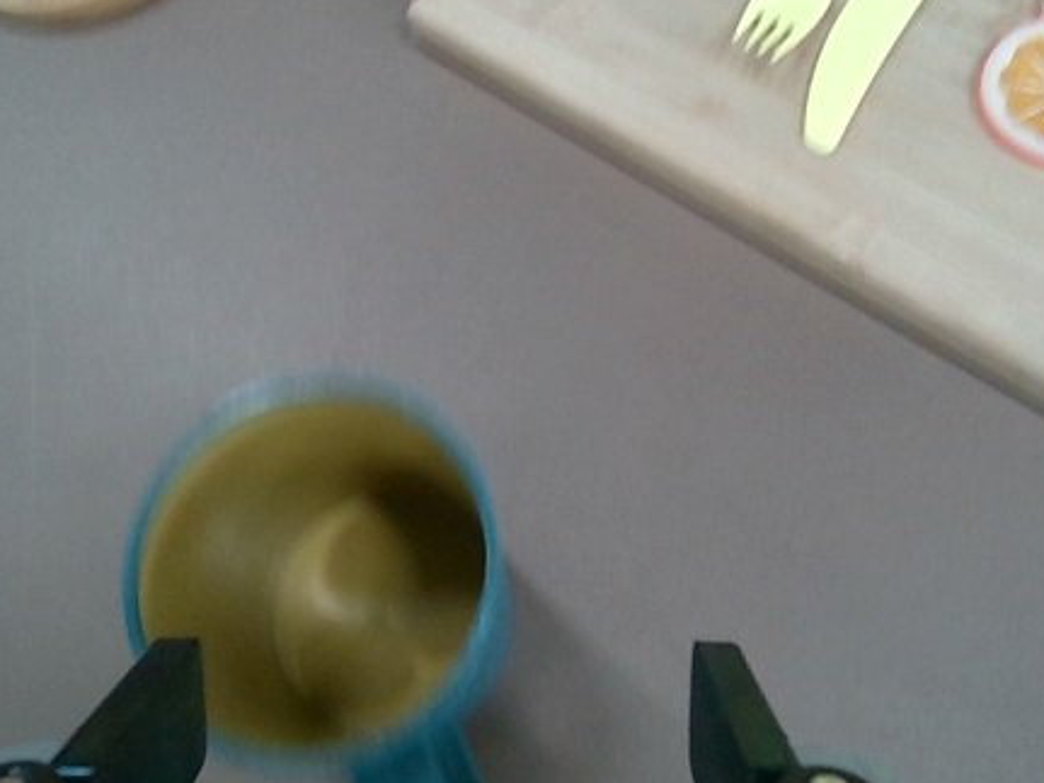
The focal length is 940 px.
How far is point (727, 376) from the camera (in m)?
0.309
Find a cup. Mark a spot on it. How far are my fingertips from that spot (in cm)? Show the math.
Where the fingertips would meet: pixel (445, 705), depth: about 16.4 cm
Cup: pixel (316, 532), depth: about 25.5 cm
Ahead = object depth - fingertip depth = 25.5 - 16.4 = 9.1 cm
Right of the fingertips: about -4.1 cm
Down from the fingertips: about -1.3 cm
Distance = sqrt(ahead^2 + right^2 + down^2) = sqrt(9.1^2 + (-4.1)^2 + (-1.3)^2) = 10.1 cm
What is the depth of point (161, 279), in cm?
34.1
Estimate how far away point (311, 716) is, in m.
0.242
